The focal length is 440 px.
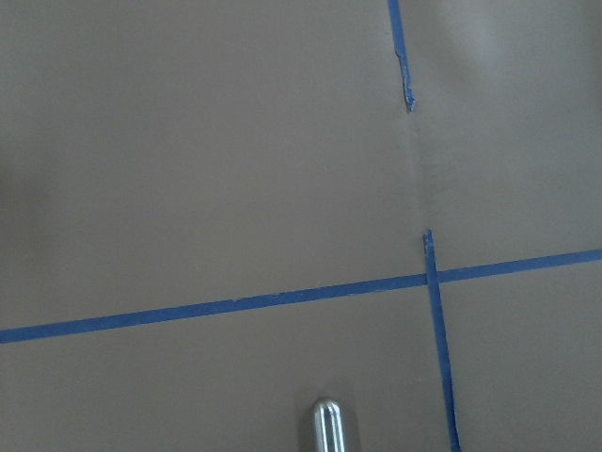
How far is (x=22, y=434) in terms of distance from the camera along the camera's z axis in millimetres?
321

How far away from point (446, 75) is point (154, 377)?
35.4 cm

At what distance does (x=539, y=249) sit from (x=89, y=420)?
395 millimetres

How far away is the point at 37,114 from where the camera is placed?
0.345 m

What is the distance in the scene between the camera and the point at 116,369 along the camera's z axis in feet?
1.095

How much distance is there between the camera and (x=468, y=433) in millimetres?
363

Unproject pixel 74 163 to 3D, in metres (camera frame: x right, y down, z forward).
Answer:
(-0.179, -0.051, 0.345)

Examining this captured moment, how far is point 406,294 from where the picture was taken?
1.208 feet

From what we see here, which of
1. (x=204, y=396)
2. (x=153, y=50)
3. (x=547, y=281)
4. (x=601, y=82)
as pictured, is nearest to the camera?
(x=204, y=396)

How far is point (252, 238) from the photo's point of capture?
1.170 ft

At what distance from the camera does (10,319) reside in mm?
328

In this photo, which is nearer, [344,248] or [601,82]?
[344,248]

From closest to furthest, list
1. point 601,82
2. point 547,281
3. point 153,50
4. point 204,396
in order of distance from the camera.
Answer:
point 204,396 < point 153,50 < point 547,281 < point 601,82

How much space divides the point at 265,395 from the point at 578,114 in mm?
377

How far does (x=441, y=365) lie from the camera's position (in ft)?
1.200

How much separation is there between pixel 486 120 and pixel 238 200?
0.233m

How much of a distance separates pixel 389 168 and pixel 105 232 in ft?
0.782

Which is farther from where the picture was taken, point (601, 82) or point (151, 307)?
point (601, 82)

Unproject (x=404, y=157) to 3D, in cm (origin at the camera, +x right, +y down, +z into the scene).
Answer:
(9.0, -6.1, 38.0)

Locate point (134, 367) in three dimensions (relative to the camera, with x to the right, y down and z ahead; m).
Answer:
(-0.128, 0.107, 0.335)

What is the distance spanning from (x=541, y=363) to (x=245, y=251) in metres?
0.272

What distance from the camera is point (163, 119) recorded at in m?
0.357

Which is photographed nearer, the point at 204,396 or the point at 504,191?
the point at 204,396
